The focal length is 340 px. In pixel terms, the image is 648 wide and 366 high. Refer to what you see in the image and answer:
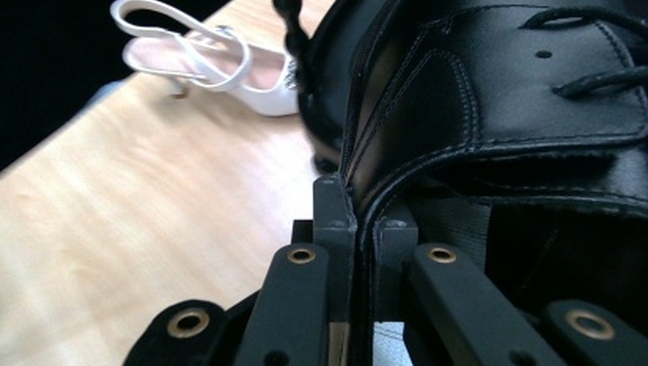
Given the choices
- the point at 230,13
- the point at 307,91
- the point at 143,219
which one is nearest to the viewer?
the point at 307,91

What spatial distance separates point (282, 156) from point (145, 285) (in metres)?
0.173

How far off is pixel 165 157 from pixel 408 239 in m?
0.345

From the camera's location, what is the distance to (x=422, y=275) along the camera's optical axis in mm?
69

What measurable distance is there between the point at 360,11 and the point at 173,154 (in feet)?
0.804

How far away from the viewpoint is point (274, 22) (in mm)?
445

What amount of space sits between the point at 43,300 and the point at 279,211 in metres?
0.229

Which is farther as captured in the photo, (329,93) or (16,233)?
(16,233)

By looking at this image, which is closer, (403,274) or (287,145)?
(403,274)

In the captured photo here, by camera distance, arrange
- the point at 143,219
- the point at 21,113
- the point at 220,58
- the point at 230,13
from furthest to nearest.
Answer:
the point at 21,113, the point at 230,13, the point at 220,58, the point at 143,219

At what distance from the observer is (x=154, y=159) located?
0.367 metres

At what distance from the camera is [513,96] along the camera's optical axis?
8.6 centimetres

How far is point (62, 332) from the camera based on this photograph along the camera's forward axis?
29.4 centimetres

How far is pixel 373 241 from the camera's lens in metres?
0.083

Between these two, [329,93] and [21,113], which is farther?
[21,113]

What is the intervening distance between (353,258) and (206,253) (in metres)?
0.257

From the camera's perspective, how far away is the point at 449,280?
65 millimetres

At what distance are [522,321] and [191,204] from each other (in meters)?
0.324

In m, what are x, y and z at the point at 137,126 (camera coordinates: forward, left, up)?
(0.392, 0.215, 0.065)

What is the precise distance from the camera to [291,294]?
0.203ft

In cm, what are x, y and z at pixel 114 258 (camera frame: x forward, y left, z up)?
(31.9, 19.8, -7.1)

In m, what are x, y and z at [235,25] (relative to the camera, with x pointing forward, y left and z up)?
(0.453, 0.118, 0.209)

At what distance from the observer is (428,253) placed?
0.075 m
